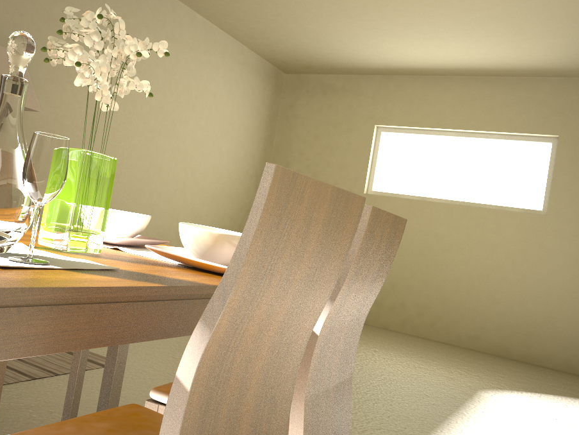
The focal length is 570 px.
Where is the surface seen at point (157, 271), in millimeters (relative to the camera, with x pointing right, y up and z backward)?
(-296, -121, -1266)

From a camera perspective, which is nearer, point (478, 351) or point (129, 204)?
point (129, 204)

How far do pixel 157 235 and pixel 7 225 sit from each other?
4.80 m

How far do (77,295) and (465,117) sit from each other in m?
6.13

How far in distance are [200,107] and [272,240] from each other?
17.9ft

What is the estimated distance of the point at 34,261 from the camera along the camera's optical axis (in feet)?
3.30

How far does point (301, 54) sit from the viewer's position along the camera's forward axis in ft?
21.8

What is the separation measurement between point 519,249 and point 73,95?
462cm

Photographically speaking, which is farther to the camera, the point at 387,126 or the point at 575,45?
the point at 387,126

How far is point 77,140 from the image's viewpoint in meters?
4.72

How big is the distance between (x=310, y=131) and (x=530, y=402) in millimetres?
4252

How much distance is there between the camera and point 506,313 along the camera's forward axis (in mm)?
6022

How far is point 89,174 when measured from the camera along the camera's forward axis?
54.2 inches

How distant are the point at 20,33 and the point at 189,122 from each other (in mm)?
4972

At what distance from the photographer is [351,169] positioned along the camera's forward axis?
6989 millimetres

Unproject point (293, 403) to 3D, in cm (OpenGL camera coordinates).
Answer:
(1, -43, -133)

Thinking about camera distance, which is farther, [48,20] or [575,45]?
[575,45]

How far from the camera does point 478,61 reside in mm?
5932

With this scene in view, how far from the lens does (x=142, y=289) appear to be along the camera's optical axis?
0.99m

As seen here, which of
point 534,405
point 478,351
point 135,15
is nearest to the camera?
point 534,405

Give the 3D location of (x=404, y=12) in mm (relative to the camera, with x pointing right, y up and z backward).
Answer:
(1012, 1803, -4991)

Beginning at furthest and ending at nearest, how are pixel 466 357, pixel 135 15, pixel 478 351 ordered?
pixel 478 351
pixel 466 357
pixel 135 15

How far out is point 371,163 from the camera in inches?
275
